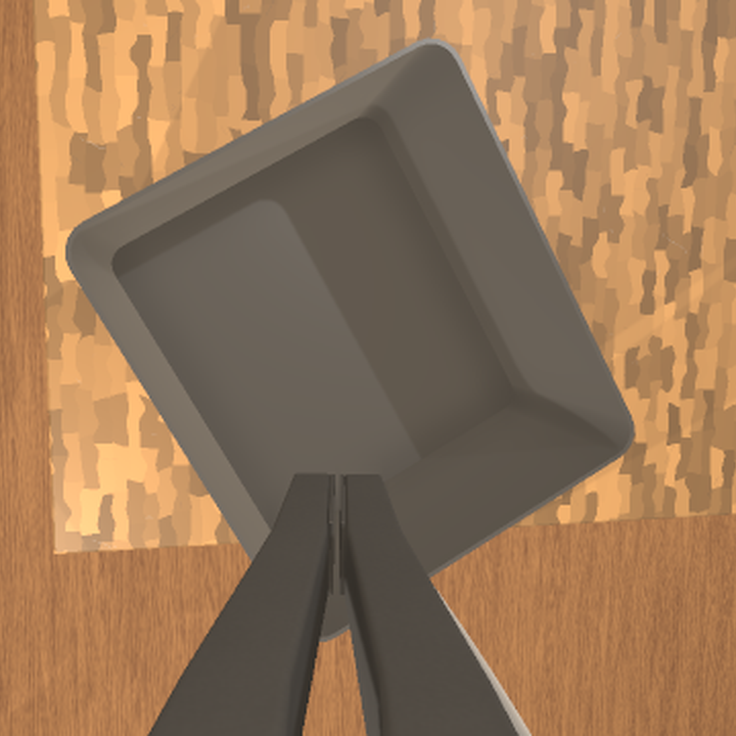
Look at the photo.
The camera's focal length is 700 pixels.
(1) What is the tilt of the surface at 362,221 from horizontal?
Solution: around 0°
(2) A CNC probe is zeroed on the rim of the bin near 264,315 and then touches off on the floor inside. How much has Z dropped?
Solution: around 7 inches
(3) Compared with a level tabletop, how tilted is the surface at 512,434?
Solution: around 90°
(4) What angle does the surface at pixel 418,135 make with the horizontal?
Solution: around 90°
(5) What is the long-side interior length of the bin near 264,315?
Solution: around 12 inches
